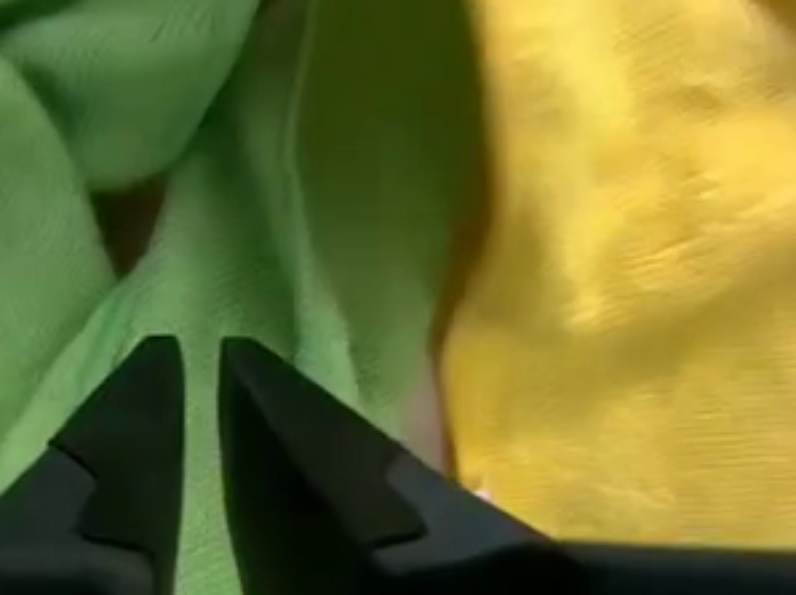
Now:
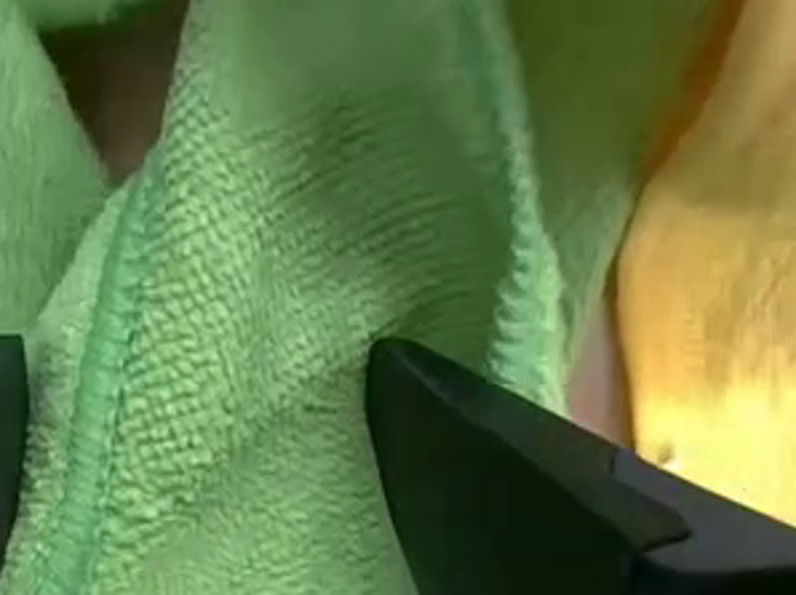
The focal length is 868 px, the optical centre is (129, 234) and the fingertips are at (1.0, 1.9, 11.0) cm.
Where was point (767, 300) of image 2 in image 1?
[525, 384]
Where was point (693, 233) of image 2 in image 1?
[480, 340]
